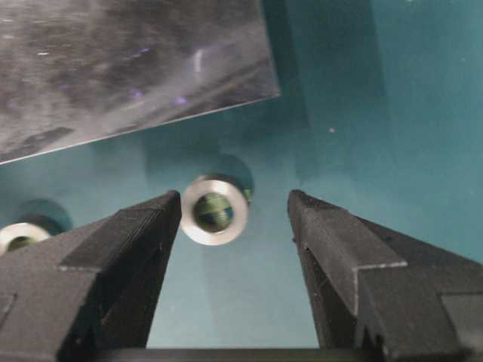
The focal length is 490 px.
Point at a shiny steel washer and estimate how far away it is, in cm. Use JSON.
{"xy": [216, 184], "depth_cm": 17.8}
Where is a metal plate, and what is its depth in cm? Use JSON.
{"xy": [94, 69], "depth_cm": 14.9}
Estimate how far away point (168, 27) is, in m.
0.146
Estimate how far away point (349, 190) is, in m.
0.182
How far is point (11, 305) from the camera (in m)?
0.080
